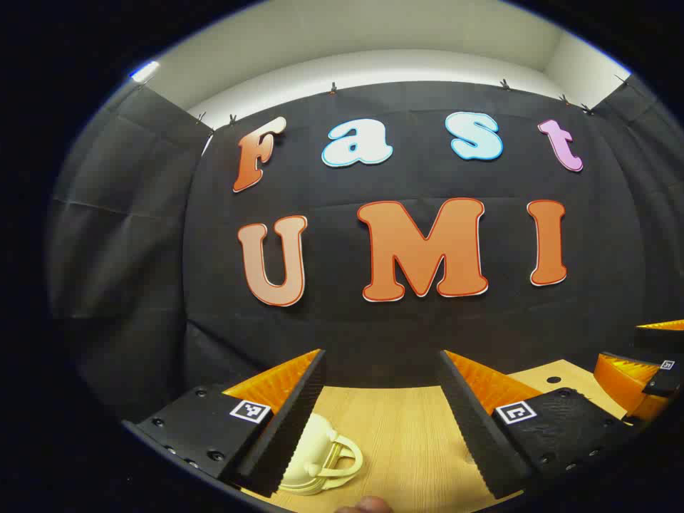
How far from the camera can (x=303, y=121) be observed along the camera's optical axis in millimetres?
810

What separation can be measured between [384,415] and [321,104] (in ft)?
4.472

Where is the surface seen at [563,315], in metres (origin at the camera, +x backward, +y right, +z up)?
(-0.460, 0.715, -0.225)

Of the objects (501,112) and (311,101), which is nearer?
(501,112)

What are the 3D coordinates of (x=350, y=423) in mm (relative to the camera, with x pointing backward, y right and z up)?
(-523, -4, -578)

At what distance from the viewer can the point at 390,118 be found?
70.9 centimetres

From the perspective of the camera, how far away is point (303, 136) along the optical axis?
804 mm

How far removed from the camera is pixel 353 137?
2.448 ft

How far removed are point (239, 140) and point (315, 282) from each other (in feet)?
2.836

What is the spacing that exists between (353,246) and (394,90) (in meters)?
0.776

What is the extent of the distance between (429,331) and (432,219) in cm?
41.3

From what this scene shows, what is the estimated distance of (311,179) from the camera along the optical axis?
780mm

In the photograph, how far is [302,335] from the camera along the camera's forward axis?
784mm

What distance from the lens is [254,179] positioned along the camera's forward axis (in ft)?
2.790

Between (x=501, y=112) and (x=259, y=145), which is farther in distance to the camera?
(x=259, y=145)

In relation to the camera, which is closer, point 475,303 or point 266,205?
point 475,303

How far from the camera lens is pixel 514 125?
0.543 metres

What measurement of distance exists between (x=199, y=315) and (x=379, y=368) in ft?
2.657

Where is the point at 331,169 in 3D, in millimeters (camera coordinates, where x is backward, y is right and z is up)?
(-763, -47, 352)

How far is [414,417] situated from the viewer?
0.479 m

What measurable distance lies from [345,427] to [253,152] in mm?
1214
